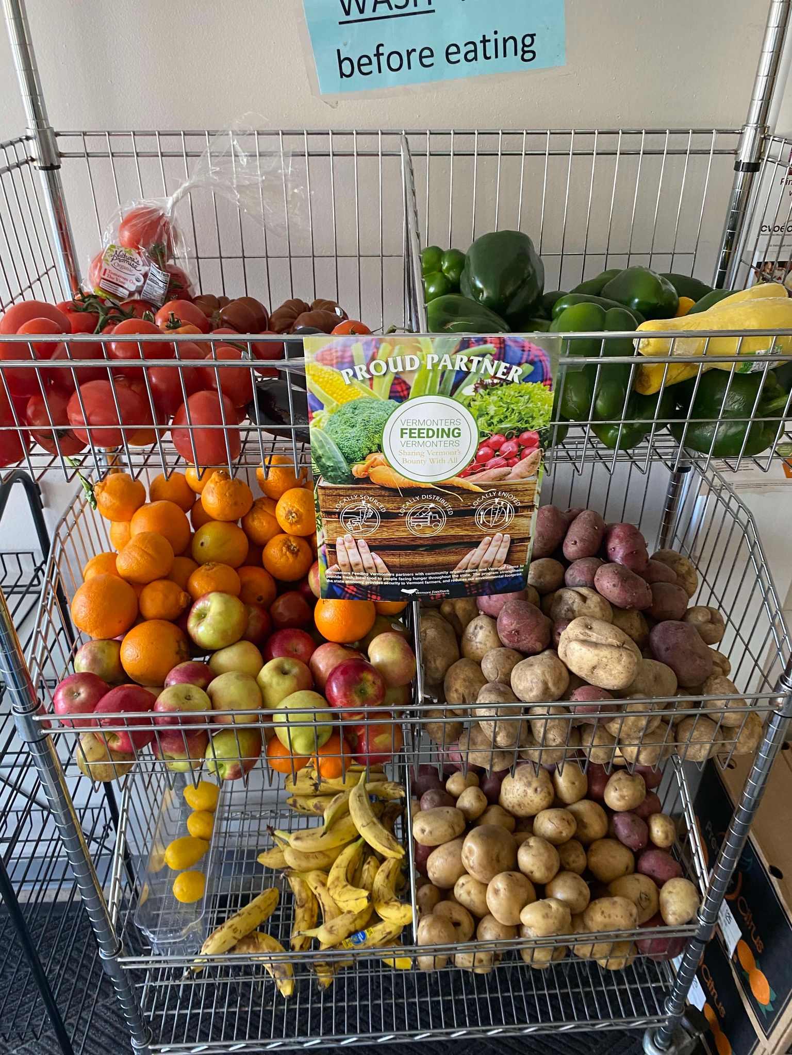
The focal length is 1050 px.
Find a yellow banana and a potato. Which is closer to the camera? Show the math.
Yellow banana: at (372, 823), depth ≈ 162.1 cm
Potato: at (599, 653), depth ≈ 135.0 cm
Comparison: 135.0 < 162.1
Closer to the camera: potato
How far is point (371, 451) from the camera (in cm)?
113.5
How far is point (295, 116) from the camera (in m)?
1.73
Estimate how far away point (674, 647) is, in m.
1.44
